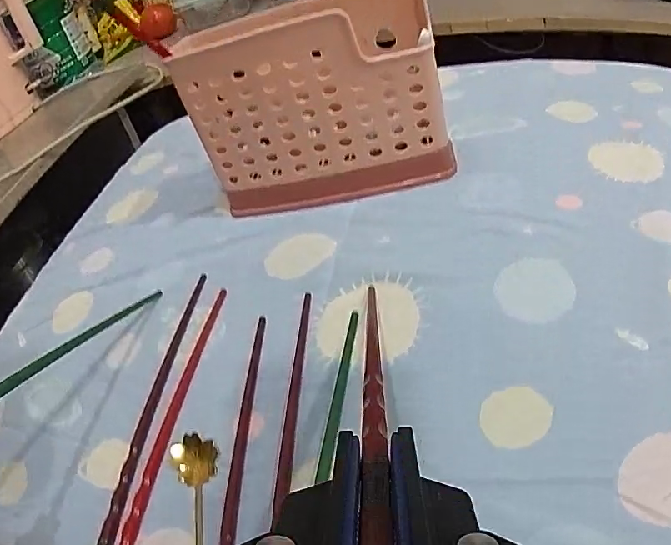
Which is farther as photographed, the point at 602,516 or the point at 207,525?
the point at 207,525

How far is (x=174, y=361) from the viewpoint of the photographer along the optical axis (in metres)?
0.320

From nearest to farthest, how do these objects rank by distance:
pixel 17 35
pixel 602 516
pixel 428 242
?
1. pixel 602 516
2. pixel 428 242
3. pixel 17 35

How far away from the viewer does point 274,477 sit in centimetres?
24.1

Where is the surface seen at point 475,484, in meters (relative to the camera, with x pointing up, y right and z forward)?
(-0.094, 0.062, 0.210)

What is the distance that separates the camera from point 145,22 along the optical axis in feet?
2.890

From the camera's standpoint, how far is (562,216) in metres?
0.317

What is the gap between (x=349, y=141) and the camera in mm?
368

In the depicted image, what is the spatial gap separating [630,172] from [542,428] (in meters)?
0.225

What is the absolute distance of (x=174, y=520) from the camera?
9.31 inches

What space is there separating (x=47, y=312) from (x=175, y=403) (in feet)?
0.661

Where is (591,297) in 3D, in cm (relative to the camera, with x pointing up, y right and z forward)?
(-1.2, 14.2, 26.3)

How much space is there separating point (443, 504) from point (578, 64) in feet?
1.783

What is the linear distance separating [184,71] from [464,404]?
28.5 centimetres

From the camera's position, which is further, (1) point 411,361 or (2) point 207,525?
(1) point 411,361

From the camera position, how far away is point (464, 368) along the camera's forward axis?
256 mm

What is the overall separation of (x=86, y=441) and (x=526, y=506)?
262mm

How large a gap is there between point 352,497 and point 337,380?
0.184 m

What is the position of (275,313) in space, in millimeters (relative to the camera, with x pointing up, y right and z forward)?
(-26, -38, 325)

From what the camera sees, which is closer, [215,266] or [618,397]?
[618,397]

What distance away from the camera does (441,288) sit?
0.299 meters

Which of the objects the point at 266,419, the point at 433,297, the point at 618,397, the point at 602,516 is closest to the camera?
the point at 602,516

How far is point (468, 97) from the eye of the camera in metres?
0.474
